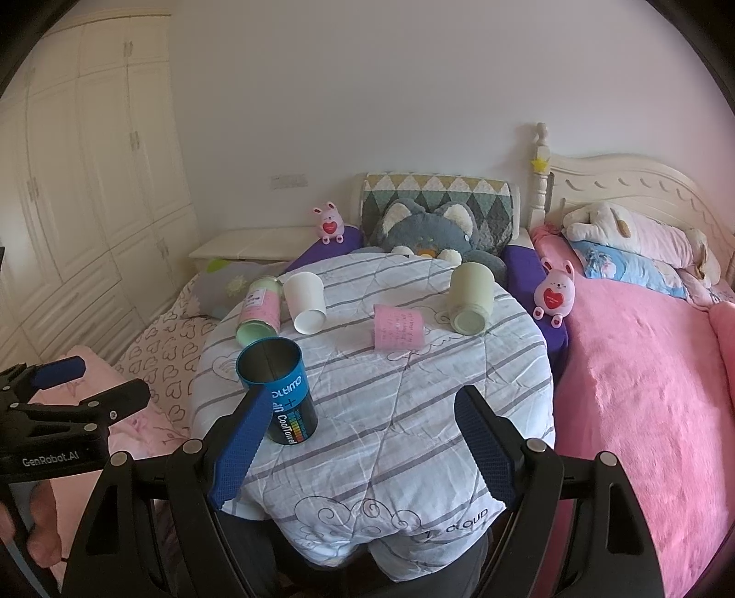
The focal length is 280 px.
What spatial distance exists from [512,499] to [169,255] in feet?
7.203

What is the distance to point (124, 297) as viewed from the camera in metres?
1.349

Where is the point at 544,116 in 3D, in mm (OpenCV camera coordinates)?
(786, -857, 807)

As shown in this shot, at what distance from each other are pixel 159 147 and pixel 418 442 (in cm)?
220.6

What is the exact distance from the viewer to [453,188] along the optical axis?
3.487ft

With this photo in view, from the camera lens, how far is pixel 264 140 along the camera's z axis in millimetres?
1330

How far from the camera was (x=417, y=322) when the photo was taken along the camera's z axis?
0.365 m

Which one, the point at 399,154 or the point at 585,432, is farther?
the point at 399,154

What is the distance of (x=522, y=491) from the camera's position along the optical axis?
5.9cm

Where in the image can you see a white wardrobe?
(83, 184)

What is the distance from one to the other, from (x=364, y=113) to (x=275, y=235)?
84.4 centimetres

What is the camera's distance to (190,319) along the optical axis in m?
1.252

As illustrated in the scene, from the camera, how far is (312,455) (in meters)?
0.274

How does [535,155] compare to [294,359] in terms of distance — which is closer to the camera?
[294,359]

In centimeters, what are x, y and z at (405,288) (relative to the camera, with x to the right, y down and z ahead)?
(8.0, -4.9, 52.4)

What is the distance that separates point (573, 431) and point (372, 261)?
60.5 cm

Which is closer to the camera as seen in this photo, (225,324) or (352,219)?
(225,324)

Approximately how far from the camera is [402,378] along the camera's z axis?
0.352m

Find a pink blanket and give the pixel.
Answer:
(643, 391)
